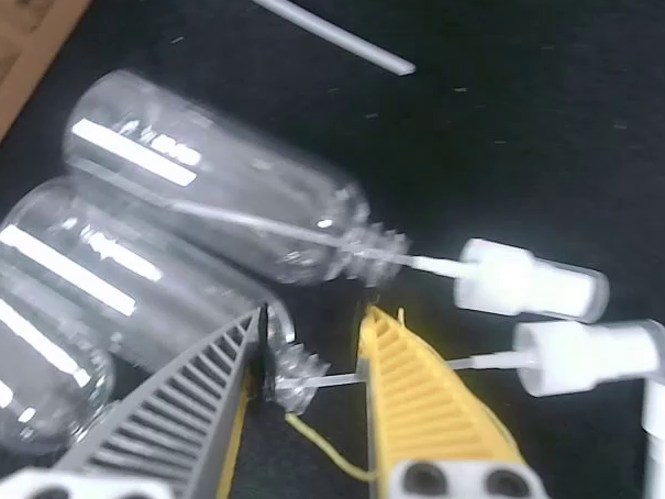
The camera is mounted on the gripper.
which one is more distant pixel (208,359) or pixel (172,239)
That's pixel (172,239).
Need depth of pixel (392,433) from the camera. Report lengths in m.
Close to 0.092 metres.
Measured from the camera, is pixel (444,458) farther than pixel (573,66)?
no
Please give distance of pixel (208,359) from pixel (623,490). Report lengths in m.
Close to 0.147 metres.
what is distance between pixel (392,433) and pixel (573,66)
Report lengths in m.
It's about 0.151 metres.
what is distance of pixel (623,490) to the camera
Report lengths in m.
0.167 metres.
